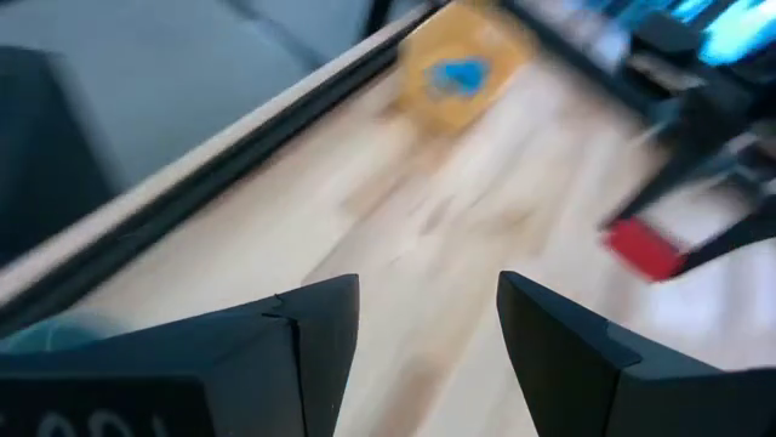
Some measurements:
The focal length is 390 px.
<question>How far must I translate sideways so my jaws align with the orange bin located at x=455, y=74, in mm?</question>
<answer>Right: 59 mm</answer>
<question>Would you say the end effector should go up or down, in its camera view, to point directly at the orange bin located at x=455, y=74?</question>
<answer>Up</answer>
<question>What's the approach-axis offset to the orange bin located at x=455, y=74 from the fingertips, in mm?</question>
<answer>370 mm</answer>
